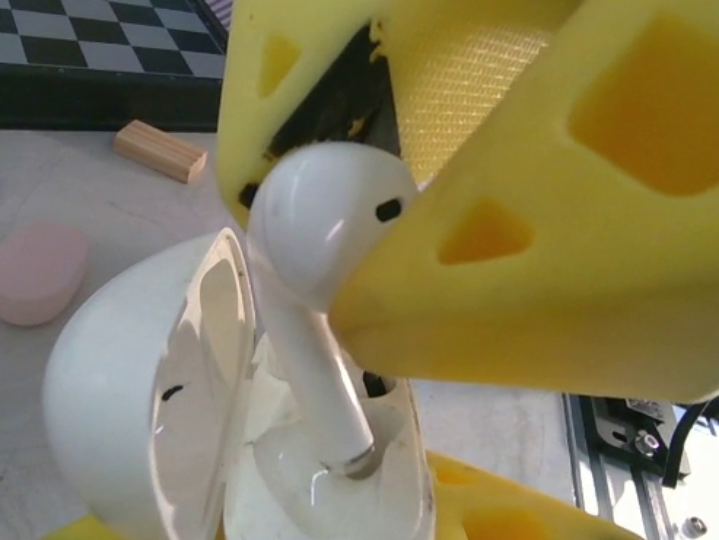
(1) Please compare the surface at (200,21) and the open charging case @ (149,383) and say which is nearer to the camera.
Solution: open charging case @ (149,383)
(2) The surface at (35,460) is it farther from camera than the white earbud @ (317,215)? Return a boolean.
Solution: True
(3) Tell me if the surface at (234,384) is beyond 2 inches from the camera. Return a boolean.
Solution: True
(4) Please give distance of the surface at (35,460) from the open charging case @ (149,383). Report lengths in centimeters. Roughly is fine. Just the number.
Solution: 24
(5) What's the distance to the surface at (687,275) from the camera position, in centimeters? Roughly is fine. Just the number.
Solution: 4
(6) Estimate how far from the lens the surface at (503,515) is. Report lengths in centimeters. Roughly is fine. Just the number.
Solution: 7
